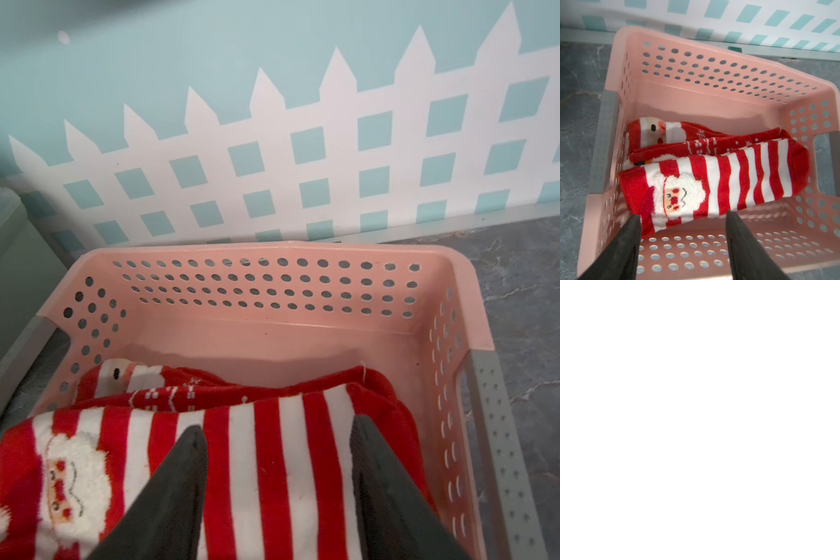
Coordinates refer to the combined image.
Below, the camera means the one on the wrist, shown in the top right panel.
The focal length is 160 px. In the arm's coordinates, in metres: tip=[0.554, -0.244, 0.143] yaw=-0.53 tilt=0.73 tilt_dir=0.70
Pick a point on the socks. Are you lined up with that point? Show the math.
Socks: pixel (710, 184)
Spot straight below the gripper: (663, 203)
Error right in the image ~ 0.052 m
Error up in the image ~ 0.016 m
Image right, in the arm's axes = (cos(yaw), sin(yaw)) = (cos(-0.53), sin(-0.53)) = (0.863, -0.506)
Image up, in the arm's axes = (-sin(yaw), cos(yaw)) = (0.506, 0.863)
Move = error right * image right + error up * image up = 0.052 * (0.863, -0.506) + 0.016 * (0.506, 0.863) = (0.053, -0.013) m
Goal = tip + move = (0.554, -0.244) + (0.053, -0.013) = (0.607, -0.257) m
Length of the move = sqrt(0.053**2 + (-0.013)**2) = 0.055 m
Lined up (within 0.02 m)? 0.055 >= 0.02, so no
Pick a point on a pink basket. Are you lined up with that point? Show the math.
Pink basket: pixel (722, 79)
Spot straight below the gripper: (663, 203)
Error right in the image ~ 0.082 m
Error up in the image ~ 0.147 m
Image right, in the arm's axes = (cos(yaw), sin(yaw)) = (cos(-0.53), sin(-0.53)) = (0.863, -0.506)
Image up, in the arm's axes = (-sin(yaw), cos(yaw)) = (0.506, 0.863)
Move = error right * image right + error up * image up = 0.082 * (0.863, -0.506) + 0.147 * (0.506, 0.863) = (0.145, 0.085) m
Goal = tip + move = (0.554, -0.244) + (0.145, 0.085) = (0.699, -0.159) m
Length of the move = sqrt(0.145**2 + 0.085**2) = 0.168 m
Lined up (within 0.02 m)? 0.168 >= 0.02, so no
